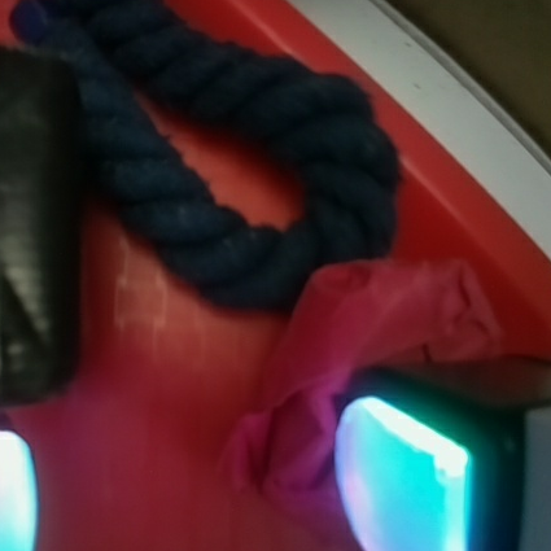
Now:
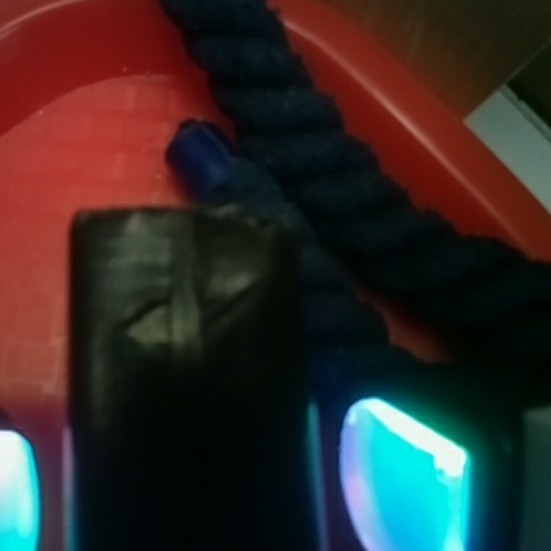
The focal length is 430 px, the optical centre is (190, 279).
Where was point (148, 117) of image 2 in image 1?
out of view
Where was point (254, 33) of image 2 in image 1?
out of view
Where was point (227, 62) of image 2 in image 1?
out of view
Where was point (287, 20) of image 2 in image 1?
out of view
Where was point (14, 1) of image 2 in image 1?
out of view
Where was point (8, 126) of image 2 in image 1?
out of view
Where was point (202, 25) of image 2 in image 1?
out of view
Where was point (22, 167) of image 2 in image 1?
out of view
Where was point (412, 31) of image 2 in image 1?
out of view
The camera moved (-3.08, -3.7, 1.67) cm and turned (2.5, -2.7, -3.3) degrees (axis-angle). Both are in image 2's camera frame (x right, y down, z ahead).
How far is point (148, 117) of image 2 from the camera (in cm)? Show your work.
Match in image 1: out of view, so can't triangulate
Estimated depth ~ 9.1 cm
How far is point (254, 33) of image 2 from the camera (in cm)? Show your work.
Match in image 1: out of view, so can't triangulate
Estimated depth ~ 7.2 cm
